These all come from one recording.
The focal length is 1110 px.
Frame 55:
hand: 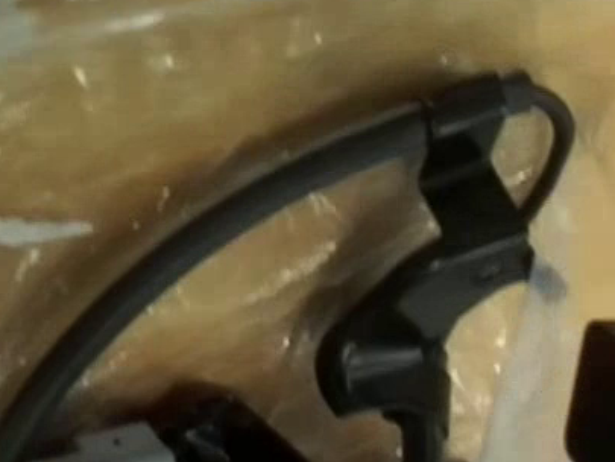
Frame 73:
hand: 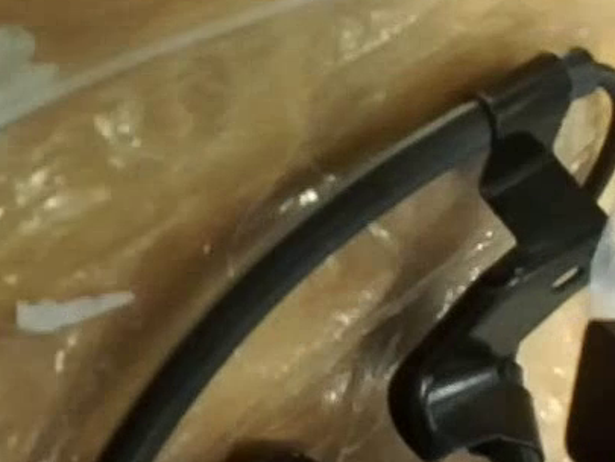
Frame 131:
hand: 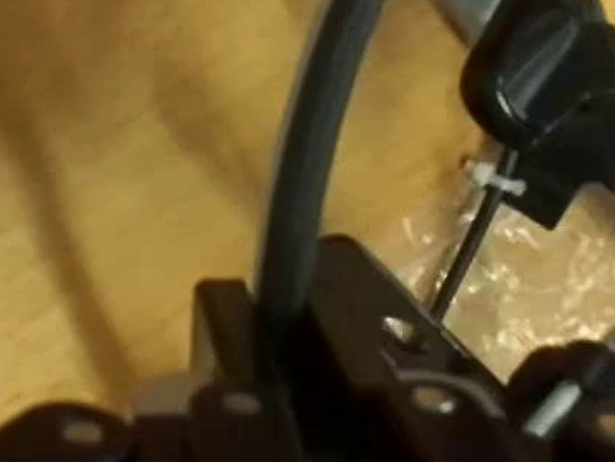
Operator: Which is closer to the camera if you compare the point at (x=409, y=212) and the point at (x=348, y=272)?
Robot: point at (x=348, y=272)
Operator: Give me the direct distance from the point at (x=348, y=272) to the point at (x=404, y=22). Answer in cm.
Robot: 11.8
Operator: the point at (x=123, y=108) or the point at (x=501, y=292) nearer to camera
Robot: point at (x=123, y=108)
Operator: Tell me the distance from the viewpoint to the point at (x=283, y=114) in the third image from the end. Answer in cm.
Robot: 20.8
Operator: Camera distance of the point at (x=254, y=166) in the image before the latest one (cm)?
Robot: 17.6
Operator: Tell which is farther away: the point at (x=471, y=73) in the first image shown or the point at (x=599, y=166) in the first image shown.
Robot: point at (x=599, y=166) in the first image shown
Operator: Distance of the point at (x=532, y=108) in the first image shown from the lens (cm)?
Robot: 23.1
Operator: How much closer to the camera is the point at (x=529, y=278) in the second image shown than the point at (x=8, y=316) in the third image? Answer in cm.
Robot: 4.5
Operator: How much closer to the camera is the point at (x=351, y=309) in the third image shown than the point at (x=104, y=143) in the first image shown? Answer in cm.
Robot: 3.2
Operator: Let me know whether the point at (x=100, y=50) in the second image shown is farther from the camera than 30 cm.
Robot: No
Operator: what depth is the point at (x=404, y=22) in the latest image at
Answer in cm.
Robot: 27.6
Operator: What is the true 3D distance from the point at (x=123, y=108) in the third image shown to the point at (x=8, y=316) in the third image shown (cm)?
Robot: 5.5
